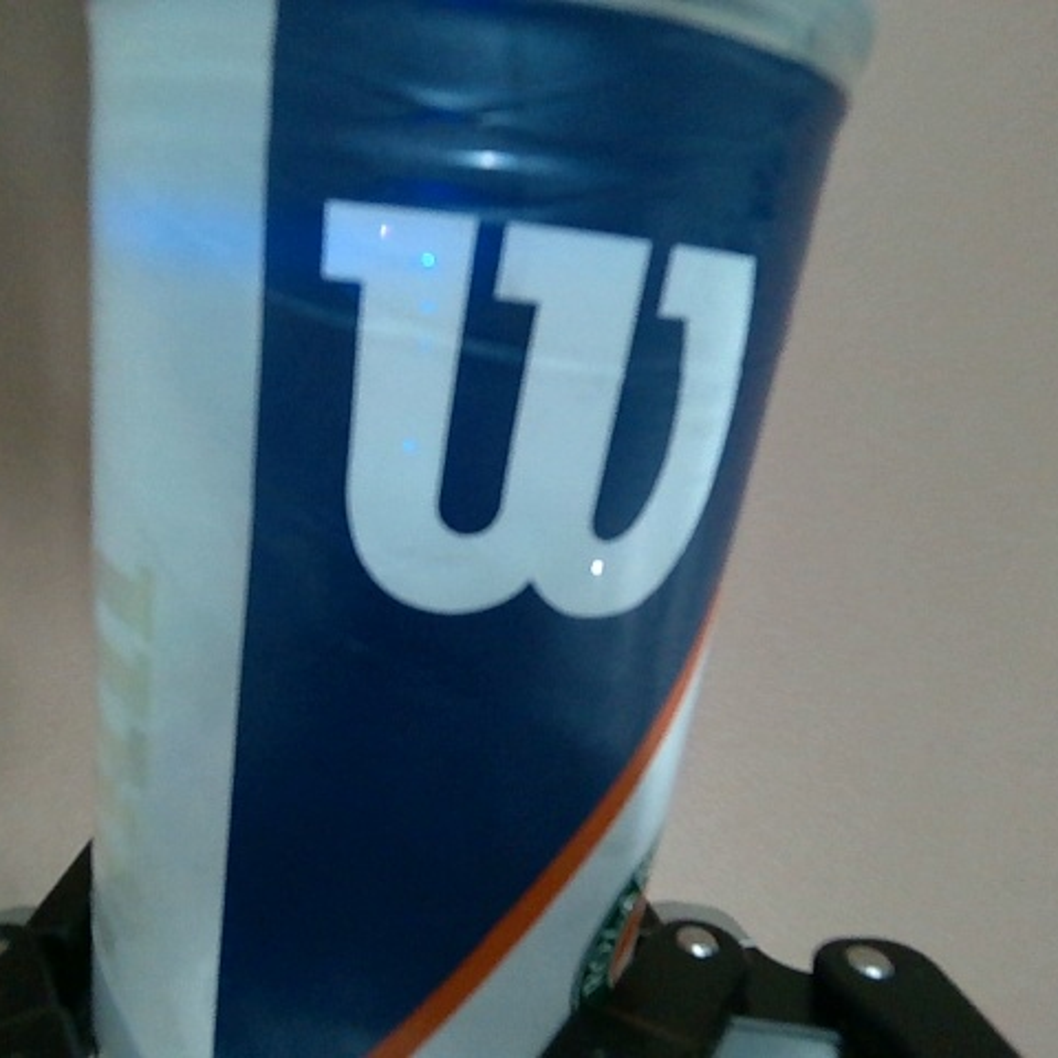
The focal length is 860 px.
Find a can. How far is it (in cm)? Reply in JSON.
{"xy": [450, 263], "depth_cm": 8.9}
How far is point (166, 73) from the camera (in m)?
0.092
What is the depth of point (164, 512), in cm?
9.2
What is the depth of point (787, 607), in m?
0.193
